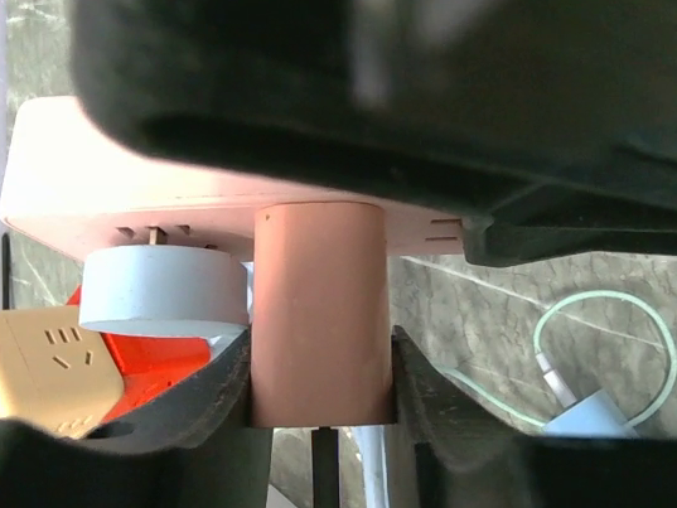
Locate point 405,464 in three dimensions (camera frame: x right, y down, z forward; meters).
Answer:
(0.010, 0.030, 0.076)

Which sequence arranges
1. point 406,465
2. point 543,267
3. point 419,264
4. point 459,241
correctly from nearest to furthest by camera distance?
1. point 406,465
2. point 459,241
3. point 543,267
4. point 419,264

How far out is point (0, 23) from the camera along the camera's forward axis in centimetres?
50.2

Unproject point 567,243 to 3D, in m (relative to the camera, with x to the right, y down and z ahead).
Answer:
(0.046, -0.002, 0.107)

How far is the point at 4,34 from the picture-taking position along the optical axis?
504 millimetres

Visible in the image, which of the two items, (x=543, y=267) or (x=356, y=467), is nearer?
(x=543, y=267)

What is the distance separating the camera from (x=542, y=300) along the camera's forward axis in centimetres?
26.4

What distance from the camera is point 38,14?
0.48m

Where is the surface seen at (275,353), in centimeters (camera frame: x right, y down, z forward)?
(-1.1, 1.8, 9.9)

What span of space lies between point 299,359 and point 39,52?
0.49 m

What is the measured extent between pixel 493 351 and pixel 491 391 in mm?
21

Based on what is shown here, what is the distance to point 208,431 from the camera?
0.07m

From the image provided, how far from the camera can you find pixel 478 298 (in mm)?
279

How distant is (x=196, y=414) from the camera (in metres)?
0.08

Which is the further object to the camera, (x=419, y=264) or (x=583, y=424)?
(x=419, y=264)

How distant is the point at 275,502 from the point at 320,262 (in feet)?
0.88

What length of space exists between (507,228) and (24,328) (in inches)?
8.74

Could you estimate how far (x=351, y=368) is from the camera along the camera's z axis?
9.7 cm

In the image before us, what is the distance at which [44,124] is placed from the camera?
114mm

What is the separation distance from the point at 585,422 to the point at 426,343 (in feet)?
0.32

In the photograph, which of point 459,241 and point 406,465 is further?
point 459,241

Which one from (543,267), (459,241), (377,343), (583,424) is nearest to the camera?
(377,343)

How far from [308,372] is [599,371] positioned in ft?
0.66
